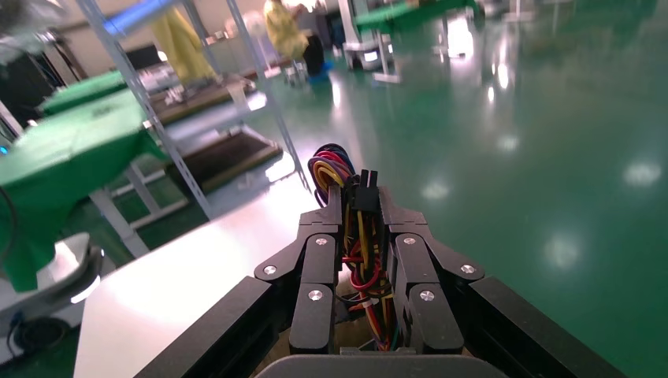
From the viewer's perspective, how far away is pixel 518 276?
1372 millimetres

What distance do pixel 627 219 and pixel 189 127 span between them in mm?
1913

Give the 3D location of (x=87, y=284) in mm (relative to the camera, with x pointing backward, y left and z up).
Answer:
(-1629, 1193, -439)

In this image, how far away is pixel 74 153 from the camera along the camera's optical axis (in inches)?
45.17

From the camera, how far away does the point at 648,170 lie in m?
1.654

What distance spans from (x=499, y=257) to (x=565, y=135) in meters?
1.116

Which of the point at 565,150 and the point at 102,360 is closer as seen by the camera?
the point at 102,360

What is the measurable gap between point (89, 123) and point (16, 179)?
510 mm

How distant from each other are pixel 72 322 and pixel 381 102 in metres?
2.823

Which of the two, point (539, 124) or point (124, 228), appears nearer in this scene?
point (124, 228)

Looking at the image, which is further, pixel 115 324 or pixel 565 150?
pixel 565 150

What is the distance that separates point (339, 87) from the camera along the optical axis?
410.1cm

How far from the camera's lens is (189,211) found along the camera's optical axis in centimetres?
241.0

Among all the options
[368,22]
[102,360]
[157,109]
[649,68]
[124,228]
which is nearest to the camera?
[102,360]

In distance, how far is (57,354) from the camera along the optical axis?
1.610m

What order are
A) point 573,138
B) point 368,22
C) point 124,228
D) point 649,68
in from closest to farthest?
point 124,228
point 573,138
point 649,68
point 368,22

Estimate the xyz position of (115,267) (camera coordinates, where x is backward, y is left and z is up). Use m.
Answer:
(-1.949, 1.268, -0.425)

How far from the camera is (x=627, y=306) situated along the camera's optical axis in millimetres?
1168

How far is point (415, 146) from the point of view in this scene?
245.2 centimetres

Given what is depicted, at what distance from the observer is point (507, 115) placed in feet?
8.135

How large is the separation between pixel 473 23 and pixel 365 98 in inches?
105.37

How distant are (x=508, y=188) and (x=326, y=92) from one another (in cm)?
275.5

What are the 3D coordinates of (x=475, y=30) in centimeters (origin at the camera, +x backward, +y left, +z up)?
(-460.5, -186.7, 219.8)
